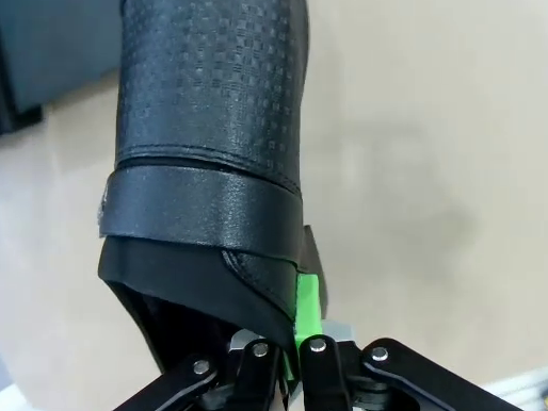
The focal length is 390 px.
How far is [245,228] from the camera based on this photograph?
0.103 m

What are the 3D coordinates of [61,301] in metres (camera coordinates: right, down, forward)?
(-0.266, 0.122, 0.424)

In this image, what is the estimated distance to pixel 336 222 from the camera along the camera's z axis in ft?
1.158

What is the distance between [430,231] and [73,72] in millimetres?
366

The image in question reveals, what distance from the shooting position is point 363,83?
0.334 meters

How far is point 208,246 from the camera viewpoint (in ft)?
0.327

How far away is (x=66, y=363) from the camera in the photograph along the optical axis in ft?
1.431

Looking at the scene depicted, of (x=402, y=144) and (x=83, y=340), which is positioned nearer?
(x=402, y=144)

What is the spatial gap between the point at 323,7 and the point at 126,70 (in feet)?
0.913

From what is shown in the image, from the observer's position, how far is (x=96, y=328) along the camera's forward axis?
1.370ft

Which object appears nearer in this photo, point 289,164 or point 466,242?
point 289,164

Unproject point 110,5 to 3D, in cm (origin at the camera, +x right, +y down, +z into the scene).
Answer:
(-14.7, -17.4, 28.9)

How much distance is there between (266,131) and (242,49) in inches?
0.99

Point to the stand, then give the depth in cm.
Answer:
[54, 27], 30.0 cm

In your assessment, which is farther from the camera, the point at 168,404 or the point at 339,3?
the point at 339,3

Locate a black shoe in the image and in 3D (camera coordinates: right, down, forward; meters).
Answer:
(208,112), at (-0.018, -0.025, 0.103)

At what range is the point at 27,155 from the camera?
16.10 inches

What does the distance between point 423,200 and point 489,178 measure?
6.9cm

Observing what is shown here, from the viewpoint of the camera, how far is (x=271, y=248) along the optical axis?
0.107 m
